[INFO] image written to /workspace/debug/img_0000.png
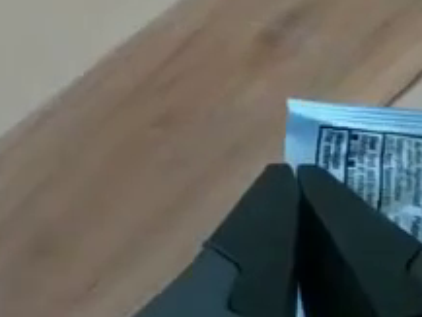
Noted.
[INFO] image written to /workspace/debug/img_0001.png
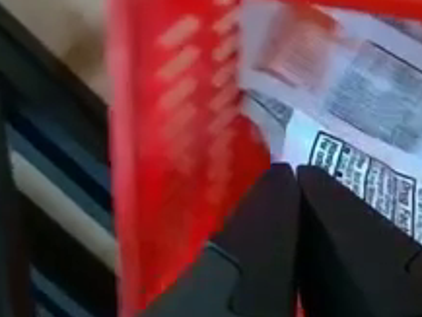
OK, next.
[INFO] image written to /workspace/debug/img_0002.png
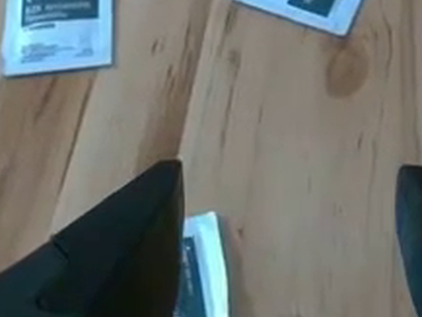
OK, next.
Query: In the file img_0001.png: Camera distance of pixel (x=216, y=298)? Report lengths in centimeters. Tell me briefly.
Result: Approximately 6.3 centimeters.
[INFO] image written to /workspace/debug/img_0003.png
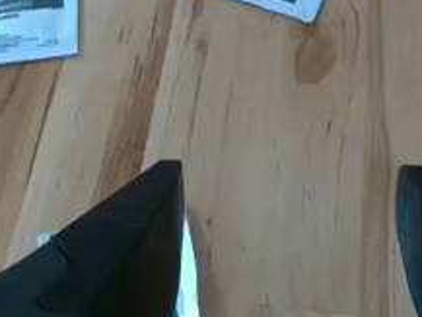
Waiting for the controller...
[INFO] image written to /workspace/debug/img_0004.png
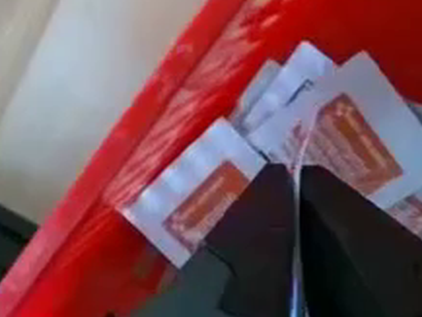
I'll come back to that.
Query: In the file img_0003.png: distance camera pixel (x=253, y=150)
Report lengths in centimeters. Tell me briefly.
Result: Around 25.7 centimeters.
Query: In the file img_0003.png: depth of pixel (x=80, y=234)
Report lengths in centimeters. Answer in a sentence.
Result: The depth is 7.9 centimeters.
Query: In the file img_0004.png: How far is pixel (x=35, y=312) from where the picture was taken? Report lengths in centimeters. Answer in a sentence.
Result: The camera is 12.2 centimeters from pixel (x=35, y=312).
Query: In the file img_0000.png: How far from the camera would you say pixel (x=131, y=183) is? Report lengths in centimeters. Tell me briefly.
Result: Somewhere near 13.2 centimeters.
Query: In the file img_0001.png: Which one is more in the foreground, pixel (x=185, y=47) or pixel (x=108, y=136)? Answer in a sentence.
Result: Pixel (x=185, y=47) is in front.
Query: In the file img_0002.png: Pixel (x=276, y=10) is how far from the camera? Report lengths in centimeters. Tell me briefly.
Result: Roughly 28.9 centimeters from the viewpoint.
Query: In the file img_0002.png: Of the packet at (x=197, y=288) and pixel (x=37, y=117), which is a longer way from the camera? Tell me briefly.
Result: Pixel (x=37, y=117), by depth.
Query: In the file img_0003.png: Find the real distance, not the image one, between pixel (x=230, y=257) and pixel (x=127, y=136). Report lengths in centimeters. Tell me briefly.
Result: About 6.6 centimeters, straight-line.
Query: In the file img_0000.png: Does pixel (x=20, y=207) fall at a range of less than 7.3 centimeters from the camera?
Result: no
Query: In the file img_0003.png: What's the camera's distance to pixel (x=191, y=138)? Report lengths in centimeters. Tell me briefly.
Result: Maybe 26.1 centimeters.
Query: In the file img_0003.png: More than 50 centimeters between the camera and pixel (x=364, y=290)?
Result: no
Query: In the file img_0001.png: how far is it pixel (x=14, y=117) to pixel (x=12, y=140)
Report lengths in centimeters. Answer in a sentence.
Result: I'd say 0.7 centimeters.
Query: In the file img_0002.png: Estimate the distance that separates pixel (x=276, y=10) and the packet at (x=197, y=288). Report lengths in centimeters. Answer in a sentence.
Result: It's about 13.2 centimeters.
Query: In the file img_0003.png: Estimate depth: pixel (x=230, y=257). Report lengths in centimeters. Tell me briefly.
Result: Maybe 24.1 centimeters.
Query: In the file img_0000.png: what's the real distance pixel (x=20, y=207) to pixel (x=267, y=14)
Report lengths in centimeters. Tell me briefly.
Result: About 6.6 centimeters, straight-line.
